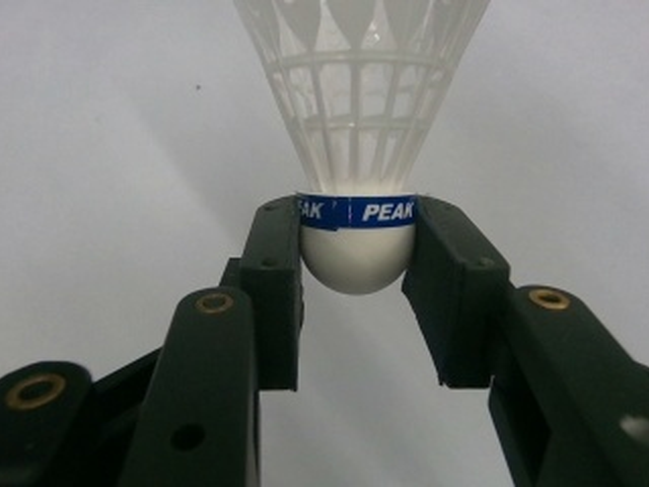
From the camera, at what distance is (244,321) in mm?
69

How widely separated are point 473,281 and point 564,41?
20.0cm

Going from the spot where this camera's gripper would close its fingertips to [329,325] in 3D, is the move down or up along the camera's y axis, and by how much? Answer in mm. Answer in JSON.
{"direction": "down", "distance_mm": 28}

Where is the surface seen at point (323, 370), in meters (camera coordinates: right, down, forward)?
(0.000, 0.052, 0.182)

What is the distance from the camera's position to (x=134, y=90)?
0.207 m

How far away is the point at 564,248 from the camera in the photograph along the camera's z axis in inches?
7.70

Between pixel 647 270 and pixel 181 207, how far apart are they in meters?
0.209

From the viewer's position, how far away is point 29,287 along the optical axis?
0.613ft

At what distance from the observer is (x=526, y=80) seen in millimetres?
213

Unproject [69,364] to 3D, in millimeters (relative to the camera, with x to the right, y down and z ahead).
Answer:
(-36, 17, 62)

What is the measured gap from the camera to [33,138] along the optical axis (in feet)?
0.658

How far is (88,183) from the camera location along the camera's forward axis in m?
0.197

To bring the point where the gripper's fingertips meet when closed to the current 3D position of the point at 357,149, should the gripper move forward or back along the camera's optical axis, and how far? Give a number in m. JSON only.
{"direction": "back", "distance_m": 0.022}

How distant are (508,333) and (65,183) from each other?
19.6 cm

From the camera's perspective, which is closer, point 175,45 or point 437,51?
point 437,51

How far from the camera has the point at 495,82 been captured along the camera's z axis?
212 mm

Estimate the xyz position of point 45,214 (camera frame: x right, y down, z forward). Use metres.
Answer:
(-0.123, -0.013, 0.193)

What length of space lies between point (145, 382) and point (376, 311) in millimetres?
128

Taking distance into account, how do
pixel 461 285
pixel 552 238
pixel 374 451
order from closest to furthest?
pixel 461 285
pixel 374 451
pixel 552 238

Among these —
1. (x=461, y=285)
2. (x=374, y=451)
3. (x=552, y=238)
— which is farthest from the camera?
(x=552, y=238)

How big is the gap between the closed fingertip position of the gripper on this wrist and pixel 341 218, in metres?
0.023

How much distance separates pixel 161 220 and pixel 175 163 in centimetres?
2.7

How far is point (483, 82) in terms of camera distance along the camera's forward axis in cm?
21.2

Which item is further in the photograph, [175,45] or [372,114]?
[175,45]

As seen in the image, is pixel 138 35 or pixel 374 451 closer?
pixel 374 451

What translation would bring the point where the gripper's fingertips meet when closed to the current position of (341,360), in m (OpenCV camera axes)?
(-0.001, 0.042, 0.071)

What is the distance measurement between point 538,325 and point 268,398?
0.135 meters
